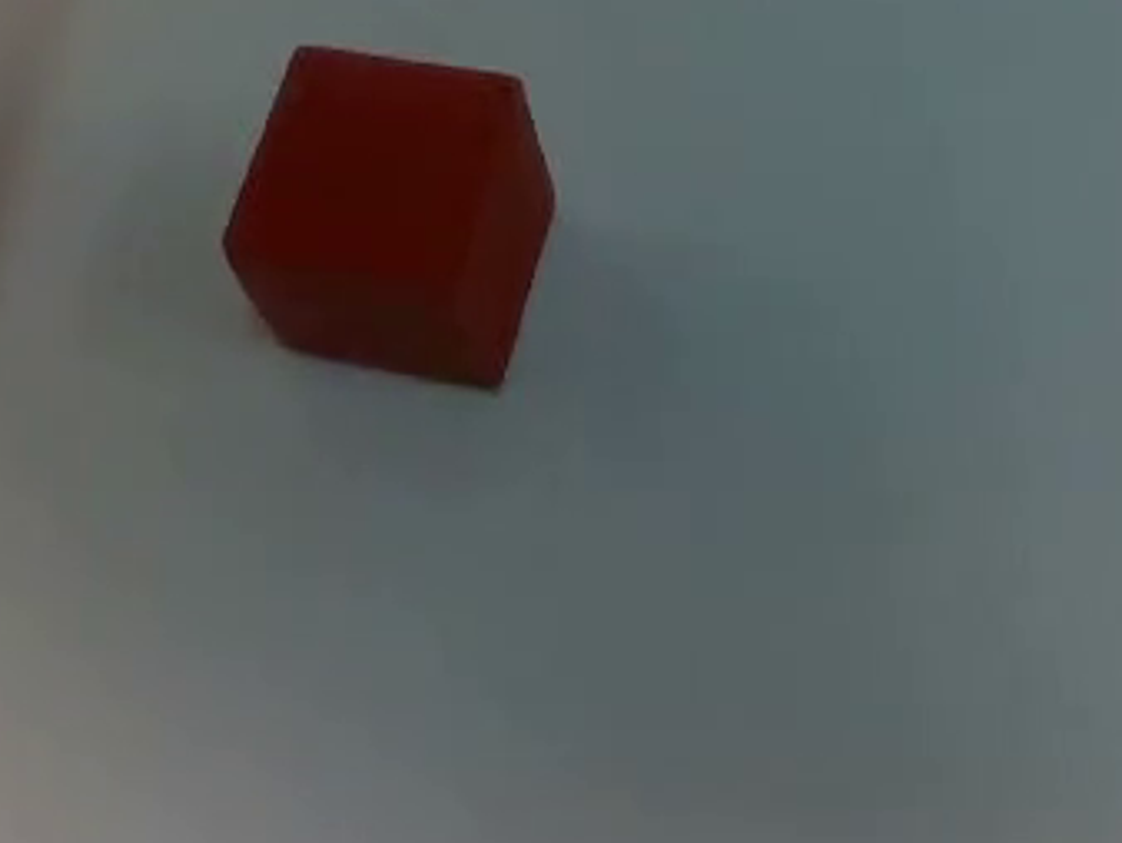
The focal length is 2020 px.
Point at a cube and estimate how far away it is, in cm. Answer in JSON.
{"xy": [390, 217], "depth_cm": 39.3}
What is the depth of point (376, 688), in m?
0.397
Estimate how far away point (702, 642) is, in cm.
39.0
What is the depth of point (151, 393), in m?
0.439
